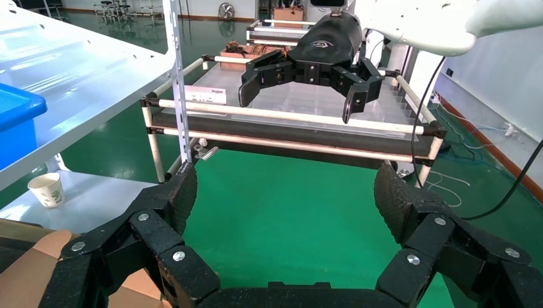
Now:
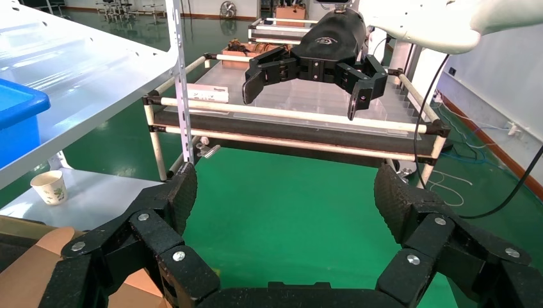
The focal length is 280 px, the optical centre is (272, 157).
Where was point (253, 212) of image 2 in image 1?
[251, 213]
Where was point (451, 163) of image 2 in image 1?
[448, 164]
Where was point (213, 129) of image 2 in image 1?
[211, 131]
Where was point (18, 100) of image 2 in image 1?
[15, 104]
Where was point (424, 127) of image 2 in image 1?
[422, 128]
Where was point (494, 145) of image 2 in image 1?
[491, 145]
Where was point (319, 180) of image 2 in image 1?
[317, 182]
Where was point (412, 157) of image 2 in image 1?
[410, 158]
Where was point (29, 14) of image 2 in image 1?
[26, 16]
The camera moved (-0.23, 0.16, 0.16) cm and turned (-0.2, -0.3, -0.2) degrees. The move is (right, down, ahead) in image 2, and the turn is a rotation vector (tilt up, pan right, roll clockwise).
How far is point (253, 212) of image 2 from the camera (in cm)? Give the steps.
Match in image 1: (251, 213)
Lens distortion: small
Without the rotation = (251, 213) rotated by (0.2, 0.3, 0.2) degrees = (252, 212)
Shift in x = 252 - 253 = -1 px, too small to triangulate
Depth by eye ≈ 63.1 cm
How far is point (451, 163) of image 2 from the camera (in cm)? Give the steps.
Match in image 1: (448, 164)
Lens distortion: small
Without the rotation = (448, 164) rotated by (0.2, 0.3, 0.2) degrees = (450, 164)
Shift in x = 450 - 451 = -1 px, too small to triangulate
Depth by eye ≈ 226.6 cm
